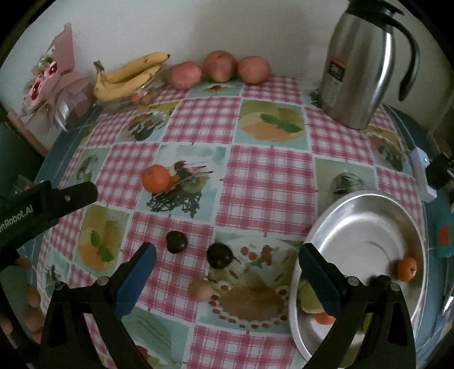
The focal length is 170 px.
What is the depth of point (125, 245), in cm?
20.9
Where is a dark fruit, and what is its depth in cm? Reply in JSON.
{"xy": [220, 255], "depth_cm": 17.3}
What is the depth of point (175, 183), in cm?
23.9
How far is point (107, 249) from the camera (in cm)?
20.8
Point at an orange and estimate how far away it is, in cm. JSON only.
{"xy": [156, 176], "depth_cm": 21.3}
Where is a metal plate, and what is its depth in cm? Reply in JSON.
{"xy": [366, 231], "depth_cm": 17.4}
